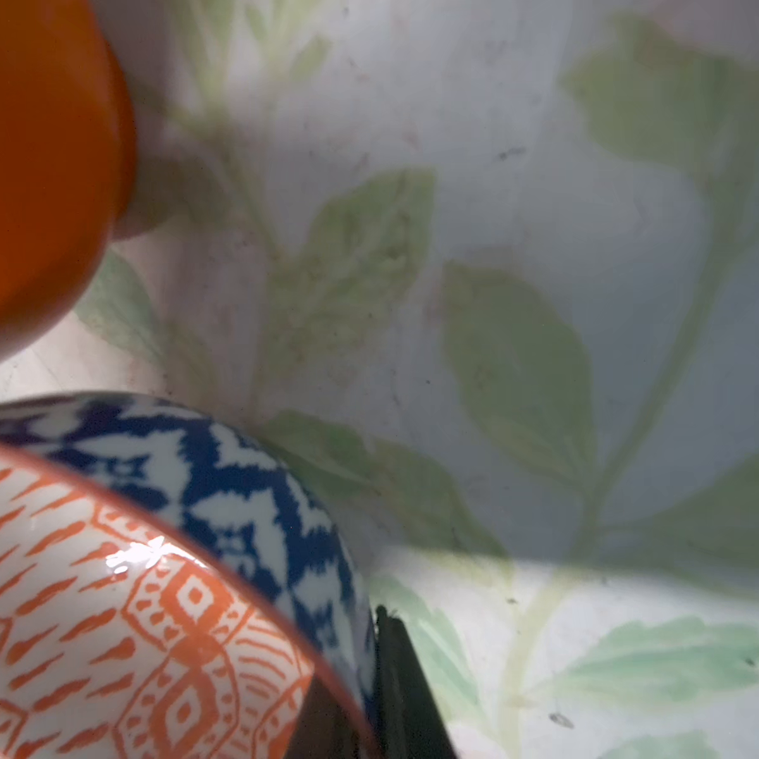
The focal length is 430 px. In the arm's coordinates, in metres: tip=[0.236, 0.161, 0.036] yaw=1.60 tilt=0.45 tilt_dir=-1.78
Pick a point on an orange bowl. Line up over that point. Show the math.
Orange bowl: pixel (5, 165)
Going straight down, the gripper lands at: (400, 554)
Offset right in the image ≈ -0.047 m
Offset up in the image ≈ 0.088 m
Image right, in the arm's axes = (cos(yaw), sin(yaw)) = (cos(1.60), sin(1.60)) = (-0.029, 1.000)
Image up, in the arm's axes = (-sin(yaw), cos(yaw)) = (-1.000, -0.029)
Move = offset right × image right + offset up × image up = -0.047 × (-0.029, 1.000) + 0.088 × (-1.000, -0.029) = (-0.087, -0.050) m
New position = tip + move = (0.236, 0.161) + (-0.087, -0.050) = (0.149, 0.111) m
Distance to move = √((-0.087)² + (-0.050)²) = 0.100 m
Lined up before moving (within 0.02 m)? 0.100 ≥ 0.02, so no
